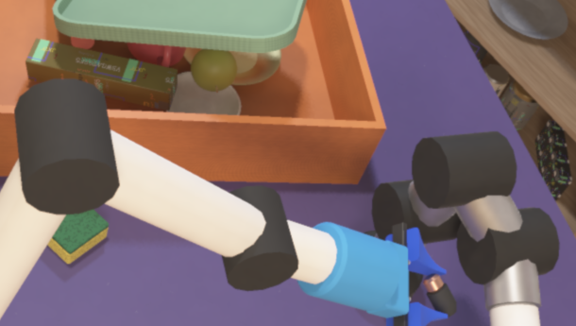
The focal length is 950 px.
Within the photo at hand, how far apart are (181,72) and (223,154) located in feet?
0.651

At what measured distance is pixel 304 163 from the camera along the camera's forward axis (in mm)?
1251

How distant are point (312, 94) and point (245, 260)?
27.59 inches

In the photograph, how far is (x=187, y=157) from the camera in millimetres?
1199

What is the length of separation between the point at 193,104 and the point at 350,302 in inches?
22.65

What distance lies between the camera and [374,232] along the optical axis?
3.998 ft

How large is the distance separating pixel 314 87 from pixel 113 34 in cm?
35.4

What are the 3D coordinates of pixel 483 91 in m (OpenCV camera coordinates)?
(0.310, -0.113, 1.497)

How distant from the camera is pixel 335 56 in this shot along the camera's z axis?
1.374 meters

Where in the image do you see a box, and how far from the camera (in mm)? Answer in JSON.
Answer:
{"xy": [104, 73], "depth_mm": 1229}

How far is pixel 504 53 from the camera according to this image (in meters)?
2.101

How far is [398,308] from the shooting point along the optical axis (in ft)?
2.716

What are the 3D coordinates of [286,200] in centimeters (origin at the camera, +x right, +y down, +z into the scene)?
(-0.2, 5.0, 125.9)

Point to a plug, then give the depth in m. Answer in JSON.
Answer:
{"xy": [440, 295], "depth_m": 0.883}

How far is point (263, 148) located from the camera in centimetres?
121.1

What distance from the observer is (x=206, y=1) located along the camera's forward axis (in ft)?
4.076
